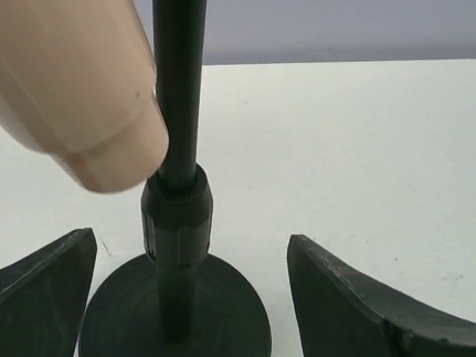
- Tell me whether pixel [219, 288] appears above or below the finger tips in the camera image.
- Below.
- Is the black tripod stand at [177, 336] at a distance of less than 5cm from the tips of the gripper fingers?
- No.
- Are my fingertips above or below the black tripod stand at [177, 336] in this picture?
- Above.
